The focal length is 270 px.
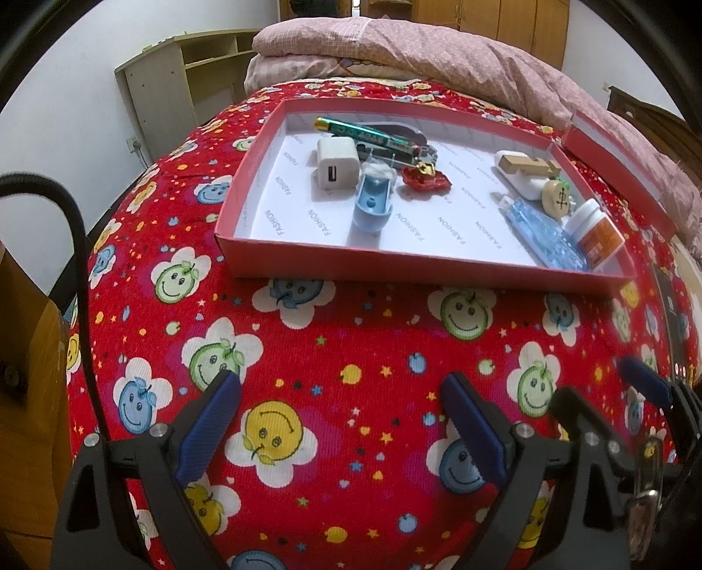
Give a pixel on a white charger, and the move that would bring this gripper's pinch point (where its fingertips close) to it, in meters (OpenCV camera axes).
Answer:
(335, 168), offset (-0.002, -0.115, 0.020)

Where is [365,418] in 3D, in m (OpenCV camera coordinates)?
(0.011, 0.050, 0.105)

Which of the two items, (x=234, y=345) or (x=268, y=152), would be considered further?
(x=268, y=152)

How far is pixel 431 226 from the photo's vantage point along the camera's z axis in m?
0.150

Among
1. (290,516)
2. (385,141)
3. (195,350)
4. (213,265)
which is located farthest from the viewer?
(385,141)

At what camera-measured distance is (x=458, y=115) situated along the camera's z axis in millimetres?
186

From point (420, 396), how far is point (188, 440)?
93 millimetres

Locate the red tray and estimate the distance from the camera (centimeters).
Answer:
(420,267), 11.3 centimeters

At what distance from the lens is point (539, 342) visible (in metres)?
0.117

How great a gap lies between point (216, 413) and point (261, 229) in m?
0.105

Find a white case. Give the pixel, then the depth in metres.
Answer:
(521,184), 0.162 metres

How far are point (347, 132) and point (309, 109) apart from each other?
6.8cm

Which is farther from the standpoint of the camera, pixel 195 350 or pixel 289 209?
pixel 289 209

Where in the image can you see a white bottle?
(596,234)

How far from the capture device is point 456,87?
47.5cm

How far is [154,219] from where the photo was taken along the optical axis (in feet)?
0.513

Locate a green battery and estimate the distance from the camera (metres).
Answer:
(363, 133), 0.160 metres

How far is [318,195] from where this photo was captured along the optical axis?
0.161 metres

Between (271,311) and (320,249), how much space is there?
0.139 feet

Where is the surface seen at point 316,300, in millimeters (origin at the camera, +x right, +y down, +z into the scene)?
(-11, 0, 130)

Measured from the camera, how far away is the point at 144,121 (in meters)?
0.832

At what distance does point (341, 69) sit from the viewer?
0.498m

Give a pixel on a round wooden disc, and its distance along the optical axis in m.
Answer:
(558, 197), 0.145 m
